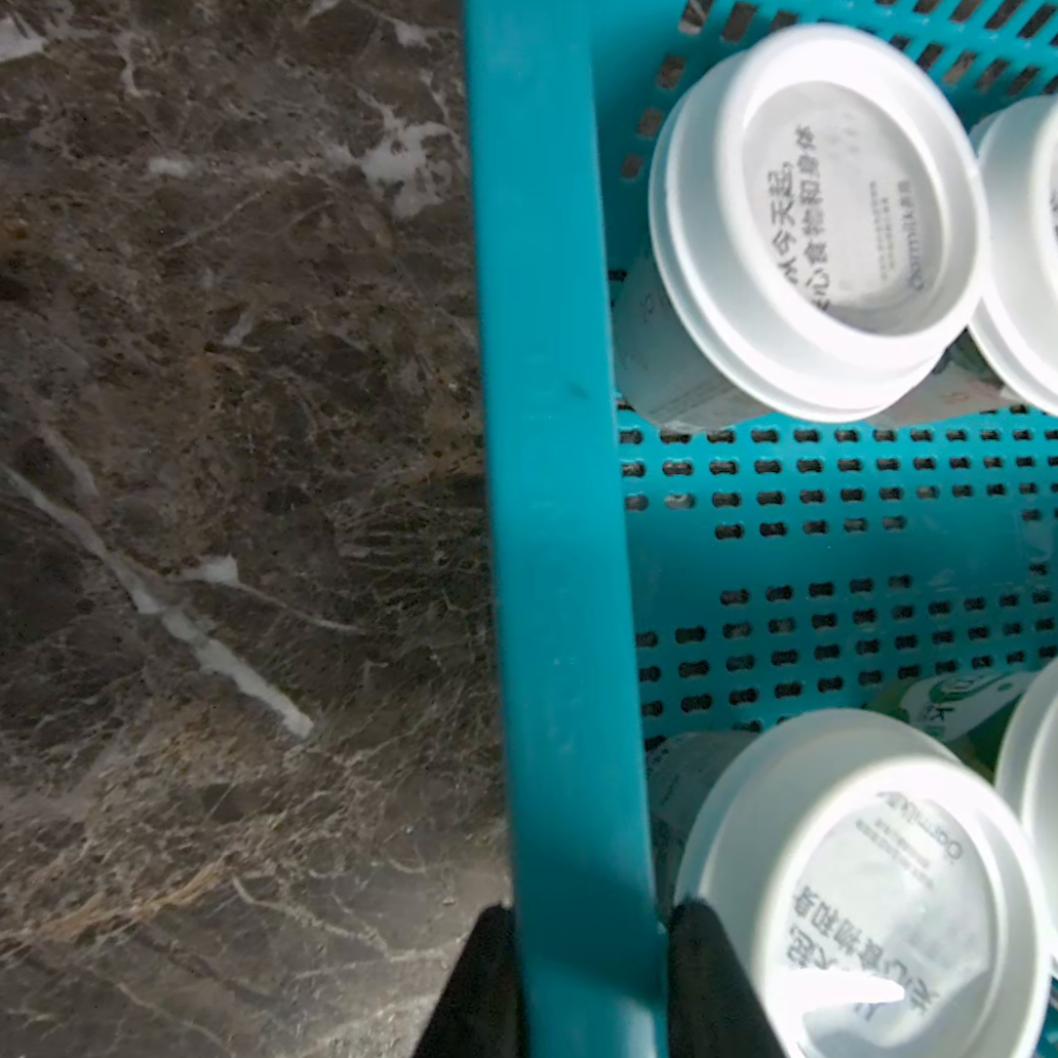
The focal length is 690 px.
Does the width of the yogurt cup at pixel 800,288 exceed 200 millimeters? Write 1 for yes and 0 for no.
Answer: 0
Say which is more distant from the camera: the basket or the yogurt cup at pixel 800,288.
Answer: The basket
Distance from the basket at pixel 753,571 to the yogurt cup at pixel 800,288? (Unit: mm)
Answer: 95 millimeters
